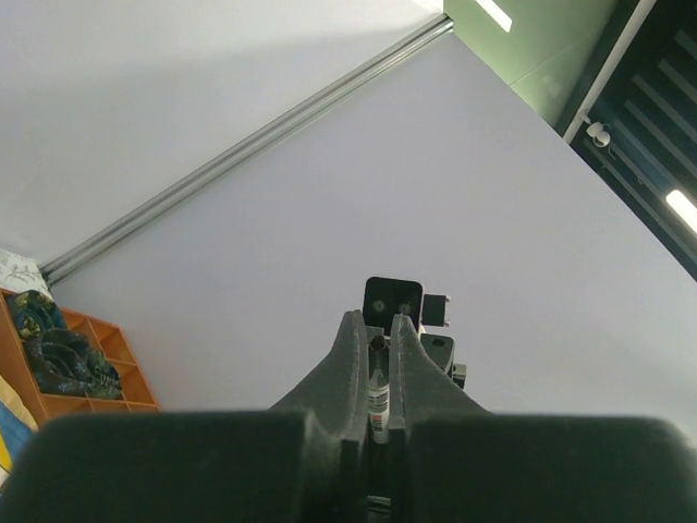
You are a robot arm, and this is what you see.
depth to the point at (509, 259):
82 centimeters.
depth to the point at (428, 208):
88 centimeters.
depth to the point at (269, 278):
89 centimeters.
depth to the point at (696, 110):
178 centimeters.
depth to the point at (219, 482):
3 centimeters.
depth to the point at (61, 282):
95 centimeters.
